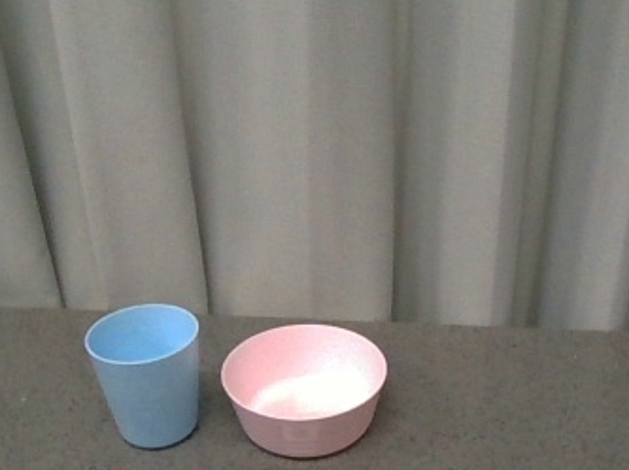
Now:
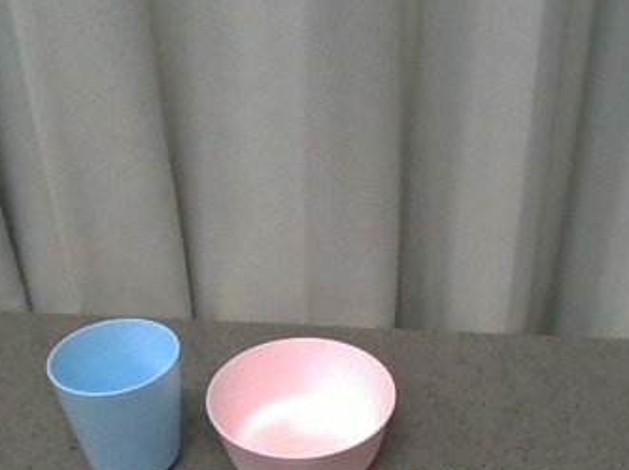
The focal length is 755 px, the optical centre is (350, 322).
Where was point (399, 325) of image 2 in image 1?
[394, 319]
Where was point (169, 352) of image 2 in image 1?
[189, 330]
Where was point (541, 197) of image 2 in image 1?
[519, 201]
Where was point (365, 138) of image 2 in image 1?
[362, 149]
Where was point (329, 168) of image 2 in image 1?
[330, 176]
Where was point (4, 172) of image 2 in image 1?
[44, 182]
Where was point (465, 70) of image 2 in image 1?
[449, 89]
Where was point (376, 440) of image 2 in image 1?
[370, 408]
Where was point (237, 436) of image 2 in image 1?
[248, 403]
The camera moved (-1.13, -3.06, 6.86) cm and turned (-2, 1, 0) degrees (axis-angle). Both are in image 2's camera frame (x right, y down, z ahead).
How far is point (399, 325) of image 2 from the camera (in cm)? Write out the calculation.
Same point in image 1: (394, 319)
Lens distortion: small
Without the rotation = (394, 319) rotated by (2, -1, 0) degrees = (381, 293)
Parallax in y = 293 - 325 = -32 px
Pixels from centre = 293 - 322 = -29 px
Depth = (focal length * move down - pixels from centre * move ahead) / parallax = (755 * (-3.06) - (-29) * 6.86) / (-32) = (-2310.3 - (-198.94)) / (-32) = -2111.36 / (-32) = 66.0 cm
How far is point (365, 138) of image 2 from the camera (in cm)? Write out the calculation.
Same point in image 1: (362, 149)
Lens distortion: small
Without the rotation = (362, 149) rotated by (2, -1, 0) degrees = (349, 121)
Parallax in y = 121 - 138 = -17 px
Pixels from centre = 121 - 322 = -201 px
Depth = (focal length * move down - pixels from centre * move ahead) / parallax = (755 * (-3.06) - (-201) * 6.86) / (-17) = (-2310.3 - (-1378.86)) / (-17) = -931.44 / (-17) = 54.8 cm
